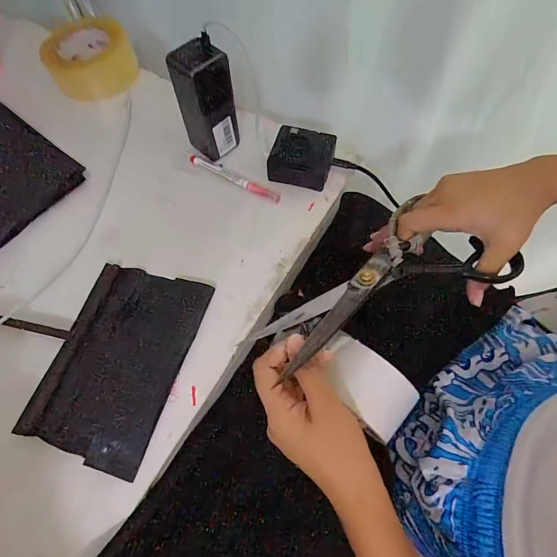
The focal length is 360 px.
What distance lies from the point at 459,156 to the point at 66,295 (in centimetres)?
60.9

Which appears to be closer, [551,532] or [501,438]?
[551,532]

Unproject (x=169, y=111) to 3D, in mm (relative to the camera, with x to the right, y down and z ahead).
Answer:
(-156, -239, 513)

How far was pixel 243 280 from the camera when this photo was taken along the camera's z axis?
0.416 metres

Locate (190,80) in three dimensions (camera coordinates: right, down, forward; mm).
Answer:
(-97, -220, 398)

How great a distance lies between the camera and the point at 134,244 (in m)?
0.438

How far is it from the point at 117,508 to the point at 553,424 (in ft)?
1.193

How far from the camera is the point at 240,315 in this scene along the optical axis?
395 mm

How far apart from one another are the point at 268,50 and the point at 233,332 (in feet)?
2.442

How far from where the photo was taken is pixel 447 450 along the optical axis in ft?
1.026

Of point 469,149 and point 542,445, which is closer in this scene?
point 542,445

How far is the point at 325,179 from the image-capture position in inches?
18.09

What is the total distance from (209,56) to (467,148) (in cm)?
41.5

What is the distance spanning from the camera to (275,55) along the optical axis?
2.774ft

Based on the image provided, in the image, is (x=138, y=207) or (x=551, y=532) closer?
(x=551, y=532)

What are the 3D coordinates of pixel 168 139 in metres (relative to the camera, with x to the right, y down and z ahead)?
(-0.155, -0.196, 0.505)

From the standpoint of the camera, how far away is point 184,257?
0.426 meters

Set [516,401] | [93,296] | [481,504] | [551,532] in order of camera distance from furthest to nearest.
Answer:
[93,296], [516,401], [481,504], [551,532]

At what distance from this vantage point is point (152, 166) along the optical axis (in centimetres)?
50.4

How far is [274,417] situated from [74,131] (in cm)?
51.0

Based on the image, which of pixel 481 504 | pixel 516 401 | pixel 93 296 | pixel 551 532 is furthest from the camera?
pixel 93 296

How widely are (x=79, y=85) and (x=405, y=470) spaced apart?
2.236ft

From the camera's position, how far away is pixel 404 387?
28.5cm
